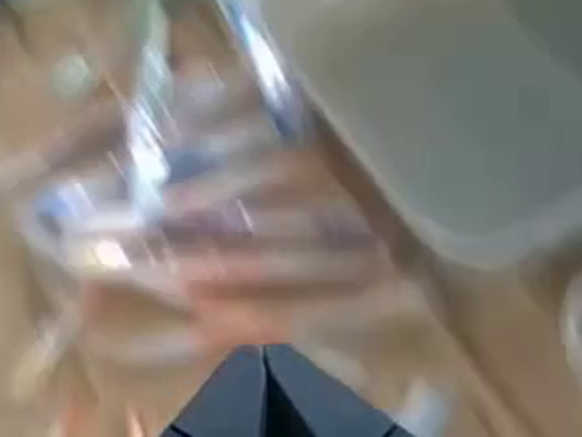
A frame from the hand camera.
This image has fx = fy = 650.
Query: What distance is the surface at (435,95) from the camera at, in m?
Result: 0.388 m
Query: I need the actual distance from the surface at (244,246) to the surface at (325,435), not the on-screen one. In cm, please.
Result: 28.9 cm
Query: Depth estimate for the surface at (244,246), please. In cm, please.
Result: 35.9 cm
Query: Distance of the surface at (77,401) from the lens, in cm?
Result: 35.5 cm
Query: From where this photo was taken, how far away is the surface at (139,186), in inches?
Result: 14.8 in
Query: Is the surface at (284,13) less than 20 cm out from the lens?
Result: no
